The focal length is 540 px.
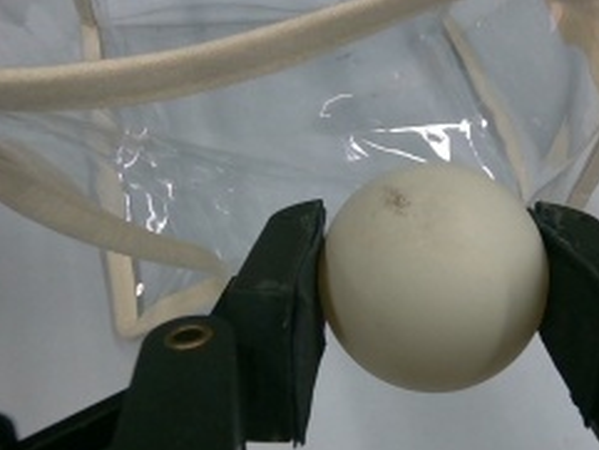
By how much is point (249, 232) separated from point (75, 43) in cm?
16.6

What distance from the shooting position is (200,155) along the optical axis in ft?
1.049

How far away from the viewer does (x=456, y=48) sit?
37.6cm

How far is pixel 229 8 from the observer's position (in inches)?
14.75

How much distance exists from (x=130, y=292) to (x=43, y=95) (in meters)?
0.182

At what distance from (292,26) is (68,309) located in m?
0.214

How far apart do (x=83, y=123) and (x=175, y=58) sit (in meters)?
0.239

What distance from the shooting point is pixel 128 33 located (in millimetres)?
357

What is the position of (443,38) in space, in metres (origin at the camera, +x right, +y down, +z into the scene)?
(0.105, -0.136, 0.380)

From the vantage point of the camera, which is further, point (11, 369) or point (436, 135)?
point (436, 135)

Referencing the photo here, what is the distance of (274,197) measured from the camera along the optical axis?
12.23 inches

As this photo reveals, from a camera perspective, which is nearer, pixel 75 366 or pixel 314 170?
pixel 75 366

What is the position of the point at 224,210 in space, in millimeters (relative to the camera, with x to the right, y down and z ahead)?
(-39, -8, 305)

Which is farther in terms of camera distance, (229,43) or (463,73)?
(463,73)

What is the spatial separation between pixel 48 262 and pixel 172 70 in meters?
0.210

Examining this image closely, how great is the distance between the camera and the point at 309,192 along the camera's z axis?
1.029ft

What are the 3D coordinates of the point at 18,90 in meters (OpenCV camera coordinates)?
(-0.049, -0.024, 0.103)

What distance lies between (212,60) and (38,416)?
0.687 feet

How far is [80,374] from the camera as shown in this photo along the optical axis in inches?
10.36

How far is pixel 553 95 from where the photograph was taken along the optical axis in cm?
36.2

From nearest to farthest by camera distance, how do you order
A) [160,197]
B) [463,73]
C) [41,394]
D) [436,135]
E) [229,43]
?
1. [229,43]
2. [41,394]
3. [160,197]
4. [436,135]
5. [463,73]

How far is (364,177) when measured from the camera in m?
0.321

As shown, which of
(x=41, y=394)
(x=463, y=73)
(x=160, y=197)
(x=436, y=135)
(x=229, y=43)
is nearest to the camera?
(x=229, y=43)
